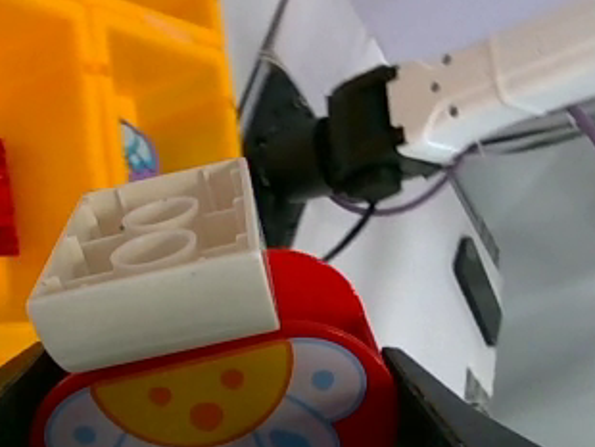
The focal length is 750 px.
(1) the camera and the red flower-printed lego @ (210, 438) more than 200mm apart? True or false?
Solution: False
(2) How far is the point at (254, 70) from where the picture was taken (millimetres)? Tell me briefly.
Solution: Maybe 663mm.
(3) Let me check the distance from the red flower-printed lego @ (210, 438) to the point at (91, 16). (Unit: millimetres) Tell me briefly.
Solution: ~314mm
